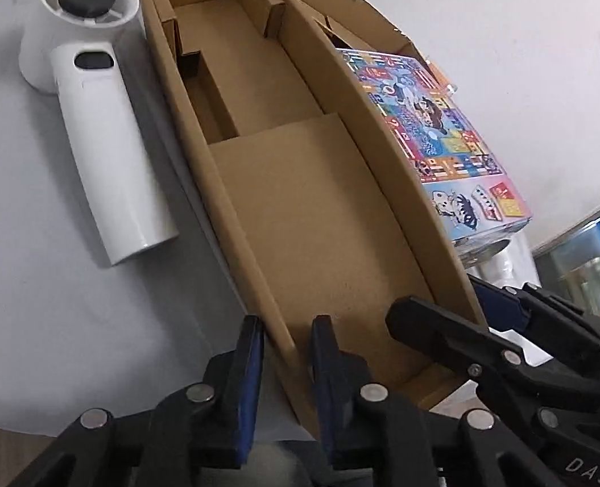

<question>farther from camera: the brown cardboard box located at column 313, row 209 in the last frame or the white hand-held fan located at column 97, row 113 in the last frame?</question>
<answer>Seen from the camera, of the brown cardboard box located at column 313, row 209 in the last frame and the white hand-held fan located at column 97, row 113 in the last frame the further one is the brown cardboard box.</answer>
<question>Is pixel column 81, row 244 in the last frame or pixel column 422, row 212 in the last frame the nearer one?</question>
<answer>Pixel column 81, row 244 in the last frame and pixel column 422, row 212 in the last frame differ in depth, and the closer of them is pixel column 81, row 244 in the last frame.</answer>
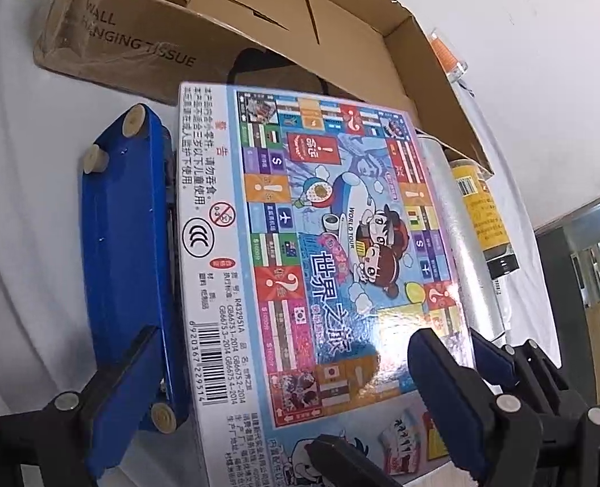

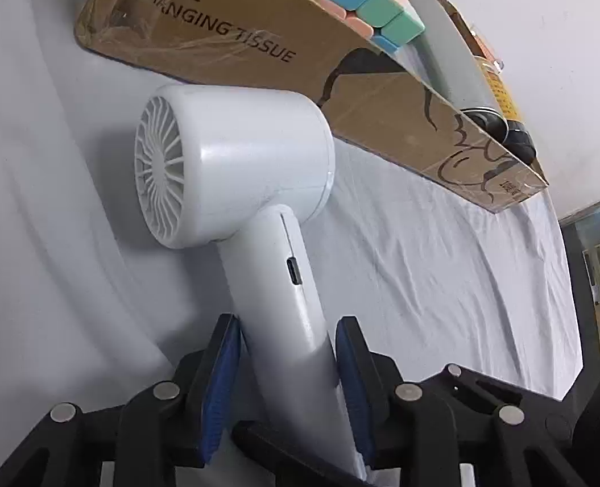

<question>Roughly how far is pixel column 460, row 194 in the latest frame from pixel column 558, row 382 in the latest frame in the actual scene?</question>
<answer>The 3D distance between pixel column 460, row 194 in the latest frame and pixel column 558, row 382 in the latest frame comes to 344 millimetres.</answer>
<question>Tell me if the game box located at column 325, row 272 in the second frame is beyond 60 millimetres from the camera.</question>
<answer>yes</answer>
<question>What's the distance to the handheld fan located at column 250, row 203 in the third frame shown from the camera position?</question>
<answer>The camera is separated from the handheld fan located at column 250, row 203 in the third frame shown by 106 millimetres.</answer>
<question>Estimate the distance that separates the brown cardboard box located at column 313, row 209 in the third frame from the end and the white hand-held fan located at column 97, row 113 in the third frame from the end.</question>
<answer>The white hand-held fan located at column 97, row 113 in the third frame from the end lies at a distance from the brown cardboard box located at column 313, row 209 in the third frame from the end of about 104 millimetres.</answer>
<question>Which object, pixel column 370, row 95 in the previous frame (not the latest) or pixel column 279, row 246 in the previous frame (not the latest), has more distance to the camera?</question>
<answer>Between pixel column 370, row 95 in the previous frame (not the latest) and pixel column 279, row 246 in the previous frame (not the latest), the one lying at greater depth is pixel column 370, row 95 in the previous frame (not the latest).</answer>
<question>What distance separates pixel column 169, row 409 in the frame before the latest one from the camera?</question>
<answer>Looking through the camera, pixel column 169, row 409 in the frame before the latest one is about 110 millimetres away.</answer>
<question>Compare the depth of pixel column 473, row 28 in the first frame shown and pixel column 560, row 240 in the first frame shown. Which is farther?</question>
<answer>For pixel column 473, row 28 in the first frame shown versus pixel column 560, row 240 in the first frame shown, the deeper object is pixel column 560, row 240 in the first frame shown.</answer>
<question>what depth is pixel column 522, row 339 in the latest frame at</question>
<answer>Along the camera's viewing axis, pixel column 522, row 339 in the latest frame is 311 millimetres out.</answer>
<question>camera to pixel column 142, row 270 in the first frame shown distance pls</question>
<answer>Relative to the camera, pixel column 142, row 270 in the first frame shown sits at a depth of 136 millimetres.</answer>
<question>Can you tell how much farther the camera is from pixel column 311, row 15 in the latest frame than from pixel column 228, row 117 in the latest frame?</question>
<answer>How much farther pixel column 311, row 15 in the latest frame is than pixel column 228, row 117 in the latest frame from the camera: 30 millimetres.</answer>
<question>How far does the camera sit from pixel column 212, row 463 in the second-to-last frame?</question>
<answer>From the lens, pixel column 212, row 463 in the second-to-last frame is about 97 millimetres away.</answer>
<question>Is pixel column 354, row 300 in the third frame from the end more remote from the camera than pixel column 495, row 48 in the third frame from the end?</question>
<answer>no</answer>
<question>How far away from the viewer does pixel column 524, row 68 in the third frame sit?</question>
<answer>The estimated depth of pixel column 524, row 68 in the third frame from the camera is 719 millimetres.</answer>
